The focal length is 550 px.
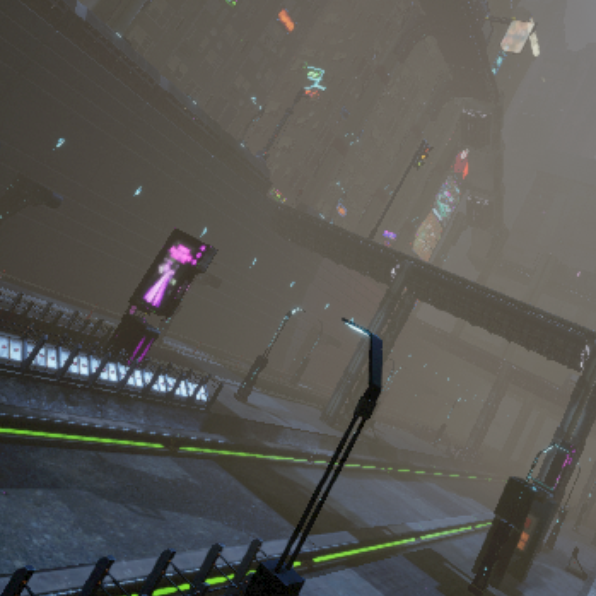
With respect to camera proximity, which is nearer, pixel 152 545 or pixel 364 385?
pixel 152 545

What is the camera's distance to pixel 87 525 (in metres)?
14.4

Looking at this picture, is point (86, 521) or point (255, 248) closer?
point (86, 521)

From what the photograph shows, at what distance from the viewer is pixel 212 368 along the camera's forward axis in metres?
35.8

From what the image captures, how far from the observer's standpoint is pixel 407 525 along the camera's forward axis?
967 inches

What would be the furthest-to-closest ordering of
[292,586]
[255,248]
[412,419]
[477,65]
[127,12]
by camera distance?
1. [412,419]
2. [477,65]
3. [255,248]
4. [127,12]
5. [292,586]

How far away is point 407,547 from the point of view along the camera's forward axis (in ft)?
78.1

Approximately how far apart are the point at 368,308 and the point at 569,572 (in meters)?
34.7

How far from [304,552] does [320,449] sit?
545 inches

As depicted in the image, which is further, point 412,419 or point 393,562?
point 412,419

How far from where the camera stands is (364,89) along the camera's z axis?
5291 centimetres

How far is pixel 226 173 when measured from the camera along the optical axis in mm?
39179

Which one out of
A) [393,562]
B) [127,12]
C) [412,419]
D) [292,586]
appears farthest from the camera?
[412,419]

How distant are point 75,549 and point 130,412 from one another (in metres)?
8.42

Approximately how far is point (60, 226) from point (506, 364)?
5159 centimetres

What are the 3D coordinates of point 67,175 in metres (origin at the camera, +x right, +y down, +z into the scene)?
(-12.37, -6.97, 32.22)

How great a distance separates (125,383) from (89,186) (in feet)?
54.2

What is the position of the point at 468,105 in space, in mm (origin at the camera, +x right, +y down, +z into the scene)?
(21603, -24434, 64368)

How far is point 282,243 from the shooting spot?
4633 centimetres

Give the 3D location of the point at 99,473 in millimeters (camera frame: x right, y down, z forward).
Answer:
(-5329, 4800, 17227)

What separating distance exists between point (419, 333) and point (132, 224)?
45.8 meters

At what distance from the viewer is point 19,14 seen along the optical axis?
88.4ft

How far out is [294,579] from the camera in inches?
291
